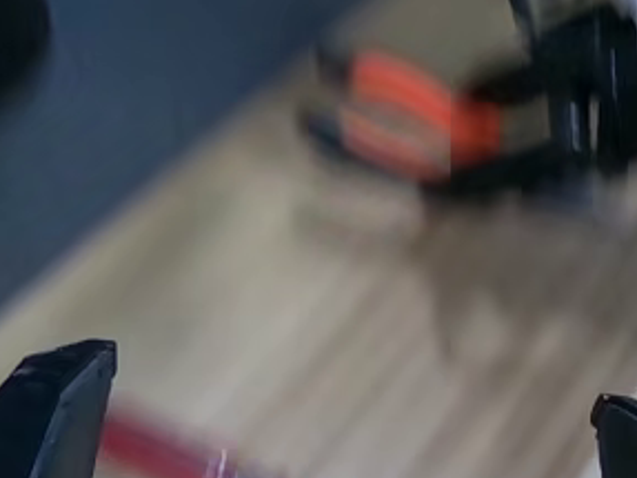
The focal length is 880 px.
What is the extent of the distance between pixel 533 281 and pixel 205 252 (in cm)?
15.4

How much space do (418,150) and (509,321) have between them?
0.109 m

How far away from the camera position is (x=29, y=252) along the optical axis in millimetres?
362

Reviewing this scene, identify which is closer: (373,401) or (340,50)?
(373,401)

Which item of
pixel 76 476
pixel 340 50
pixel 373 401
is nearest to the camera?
pixel 76 476

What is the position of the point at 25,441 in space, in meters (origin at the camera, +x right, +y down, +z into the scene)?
(-0.032, 0.022, 0.092)

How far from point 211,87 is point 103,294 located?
0.110m

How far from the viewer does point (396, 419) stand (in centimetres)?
35.9

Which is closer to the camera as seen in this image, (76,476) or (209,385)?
(76,476)

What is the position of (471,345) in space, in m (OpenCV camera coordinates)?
(0.066, 0.047, 0.380)

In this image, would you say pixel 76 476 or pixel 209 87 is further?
pixel 209 87

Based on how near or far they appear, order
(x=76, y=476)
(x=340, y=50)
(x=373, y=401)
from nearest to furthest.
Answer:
(x=76, y=476) → (x=373, y=401) → (x=340, y=50)

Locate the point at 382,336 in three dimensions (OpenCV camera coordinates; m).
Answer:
(0.028, 0.044, 0.386)

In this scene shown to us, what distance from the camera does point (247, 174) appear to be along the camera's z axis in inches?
17.68

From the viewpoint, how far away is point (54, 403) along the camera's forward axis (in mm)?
99

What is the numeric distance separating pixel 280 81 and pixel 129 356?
0.174 meters

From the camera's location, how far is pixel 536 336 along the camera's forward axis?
0.382m

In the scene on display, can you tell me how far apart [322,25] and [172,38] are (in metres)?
0.123

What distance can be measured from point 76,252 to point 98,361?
0.930ft

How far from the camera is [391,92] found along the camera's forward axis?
0.467 metres

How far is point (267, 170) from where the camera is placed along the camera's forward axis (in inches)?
17.74

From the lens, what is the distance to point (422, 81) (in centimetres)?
48.5

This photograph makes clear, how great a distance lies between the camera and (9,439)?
0.092 m
